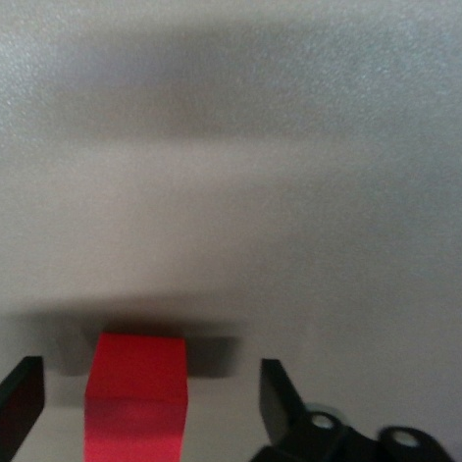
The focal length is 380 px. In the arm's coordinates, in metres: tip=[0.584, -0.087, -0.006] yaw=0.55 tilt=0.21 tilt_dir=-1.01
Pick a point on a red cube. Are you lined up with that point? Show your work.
Red cube: at (135, 412)
Spot straight below the gripper: (151, 383)
Error right in the image ≈ -0.003 m
Error up in the image ≈ 0.016 m (measured parallel to the ground, though from here the point appears below the landing spot)
Image right, in the arm's axes = (cos(yaw), sin(yaw)) = (cos(0.55), sin(0.55)) = (0.853, 0.523)
Image up, in the arm's axes = (-sin(yaw), cos(yaw)) = (-0.523, 0.853)
Move = error right × image right + error up × image up = -0.003 × (0.853, 0.523) + 0.016 × (-0.523, 0.853) = (-0.011, 0.012) m
New position = tip + move = (0.584, -0.087) + (-0.011, 0.012) = (0.573, -0.075) m
Distance to move = √((-0.011)² + 0.012²) = 0.016 m
Lined up (within 0.02 m)? 0.016 < 0.02, so yes
